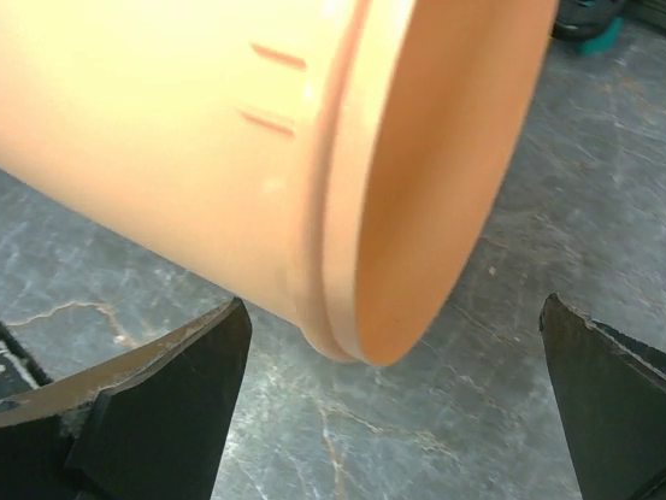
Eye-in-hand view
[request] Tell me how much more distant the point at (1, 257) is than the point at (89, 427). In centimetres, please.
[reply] 30.0cm
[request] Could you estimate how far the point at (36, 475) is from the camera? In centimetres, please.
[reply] 6.8cm
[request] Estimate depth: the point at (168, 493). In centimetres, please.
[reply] 10.3cm
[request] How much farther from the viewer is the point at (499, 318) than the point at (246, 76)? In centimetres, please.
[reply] 17.3cm
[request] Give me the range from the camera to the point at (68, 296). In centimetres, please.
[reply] 35.8cm
